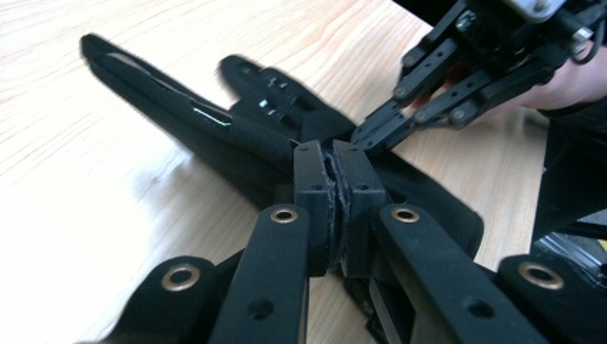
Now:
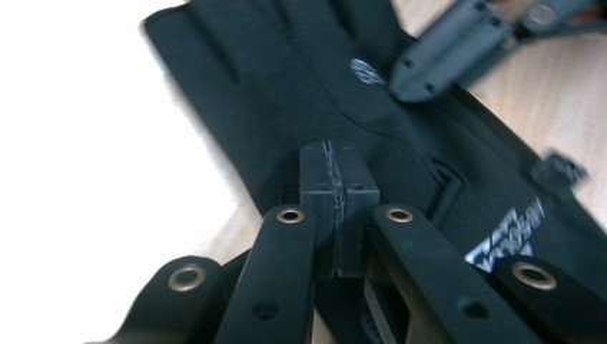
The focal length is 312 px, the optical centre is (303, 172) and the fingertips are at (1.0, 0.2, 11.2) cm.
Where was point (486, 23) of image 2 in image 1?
[398, 116]
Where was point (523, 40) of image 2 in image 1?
[417, 127]
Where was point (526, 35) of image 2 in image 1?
[418, 124]
